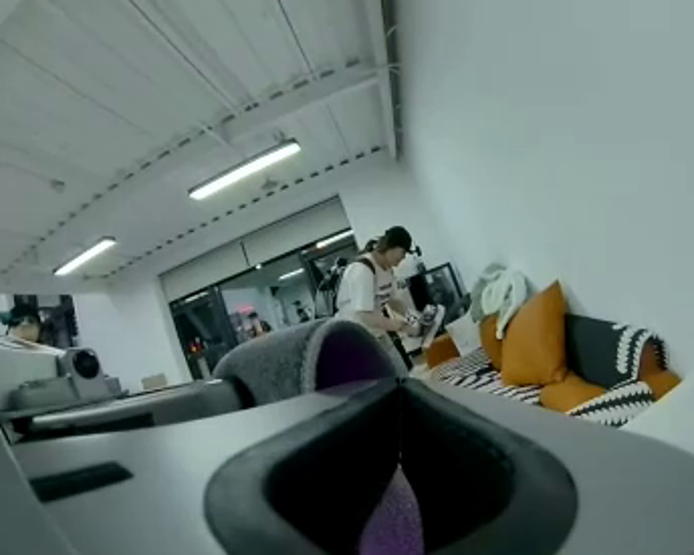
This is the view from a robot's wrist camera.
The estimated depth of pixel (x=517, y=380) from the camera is 1.16 m.
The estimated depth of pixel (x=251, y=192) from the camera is 3.98 m.
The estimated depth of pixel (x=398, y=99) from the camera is 2.66 m.
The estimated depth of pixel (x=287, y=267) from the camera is 4.20 m.
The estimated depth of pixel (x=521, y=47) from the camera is 0.63 m.
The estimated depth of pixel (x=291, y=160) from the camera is 3.43 m.
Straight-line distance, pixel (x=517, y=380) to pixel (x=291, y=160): 3.21 m.
